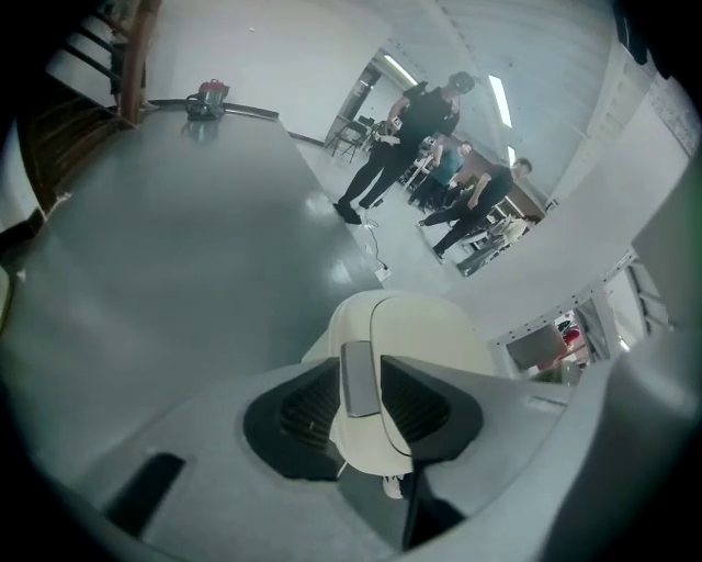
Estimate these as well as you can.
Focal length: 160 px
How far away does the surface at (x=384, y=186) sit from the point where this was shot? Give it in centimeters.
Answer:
152.4
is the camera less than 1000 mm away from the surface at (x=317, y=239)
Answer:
Yes.
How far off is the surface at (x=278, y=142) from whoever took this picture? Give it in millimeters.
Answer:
1342
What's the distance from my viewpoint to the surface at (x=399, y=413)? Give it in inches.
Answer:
3.2
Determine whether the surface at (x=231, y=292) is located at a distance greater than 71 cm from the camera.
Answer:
No.
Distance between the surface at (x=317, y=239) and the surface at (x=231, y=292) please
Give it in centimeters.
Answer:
46.7
